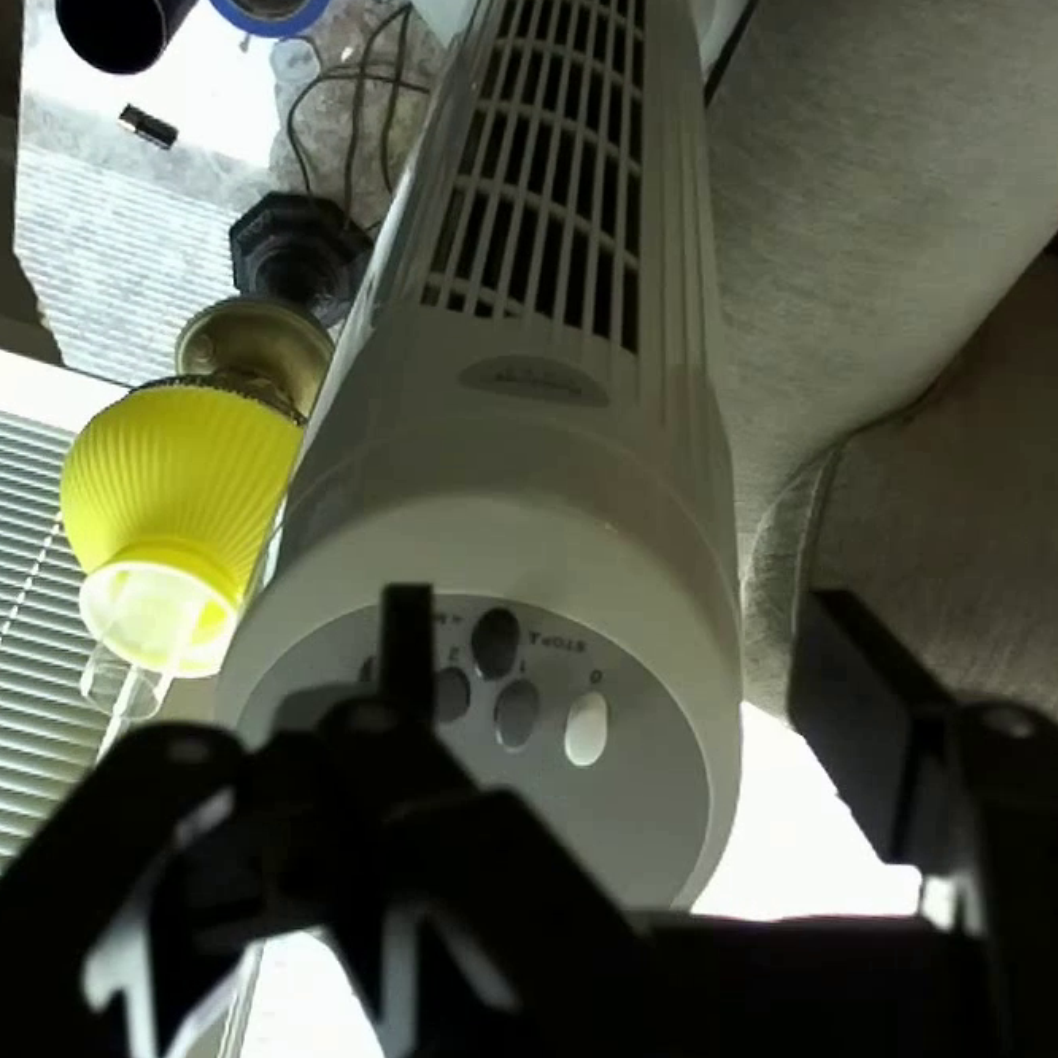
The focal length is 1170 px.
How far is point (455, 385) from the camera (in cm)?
31.0
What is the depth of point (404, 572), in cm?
28.4
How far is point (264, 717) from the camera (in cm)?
31.2
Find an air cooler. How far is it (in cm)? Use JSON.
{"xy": [512, 467], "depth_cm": 28.1}
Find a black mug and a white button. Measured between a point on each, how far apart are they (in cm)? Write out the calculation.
Black mug: pixel (116, 46), depth ≈ 86.6 cm
White button: pixel (590, 709), depth ≈ 28.9 cm
Gap in the image plane ≈ 47.9 cm
Depth gap = 86.6 - 28.9 = 57.7 cm
Straight-line distance = √(gap in the image plane² + depth gap²) = √(47.9² + 57.7²) = 75.0 cm
